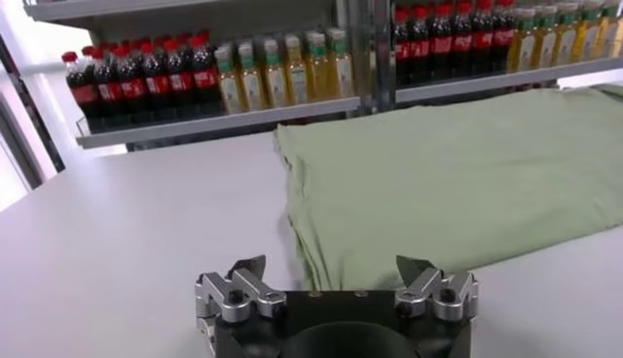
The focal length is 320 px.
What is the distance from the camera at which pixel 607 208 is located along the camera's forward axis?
0.28m

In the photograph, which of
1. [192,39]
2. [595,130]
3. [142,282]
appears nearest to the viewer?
[142,282]

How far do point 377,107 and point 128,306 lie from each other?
33.77 inches

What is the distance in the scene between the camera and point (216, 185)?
40.6cm

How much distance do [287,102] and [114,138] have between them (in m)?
0.55

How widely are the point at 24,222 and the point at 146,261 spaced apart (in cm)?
20.8

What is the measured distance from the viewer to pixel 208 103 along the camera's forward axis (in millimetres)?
1007

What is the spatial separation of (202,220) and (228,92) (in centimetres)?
74.4

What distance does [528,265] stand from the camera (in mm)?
237

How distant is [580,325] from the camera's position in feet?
0.62

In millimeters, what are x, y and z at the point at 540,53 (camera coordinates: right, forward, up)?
(769, 1067, 436)

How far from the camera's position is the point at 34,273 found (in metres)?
0.29

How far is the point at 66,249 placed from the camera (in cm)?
31.6

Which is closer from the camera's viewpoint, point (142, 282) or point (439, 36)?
point (142, 282)

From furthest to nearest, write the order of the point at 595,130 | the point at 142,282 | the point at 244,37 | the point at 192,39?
the point at 244,37, the point at 192,39, the point at 595,130, the point at 142,282

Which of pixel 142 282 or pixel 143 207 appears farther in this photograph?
pixel 143 207

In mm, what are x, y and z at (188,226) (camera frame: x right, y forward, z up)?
(-127, 331, -43)

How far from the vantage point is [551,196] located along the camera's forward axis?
0.30 m

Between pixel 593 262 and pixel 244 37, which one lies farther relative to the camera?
pixel 244 37

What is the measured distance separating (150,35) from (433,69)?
1040mm

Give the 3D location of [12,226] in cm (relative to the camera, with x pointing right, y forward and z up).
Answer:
(-34.7, 36.9, -4.9)

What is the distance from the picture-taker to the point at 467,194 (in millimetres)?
328

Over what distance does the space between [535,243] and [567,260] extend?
0.02m
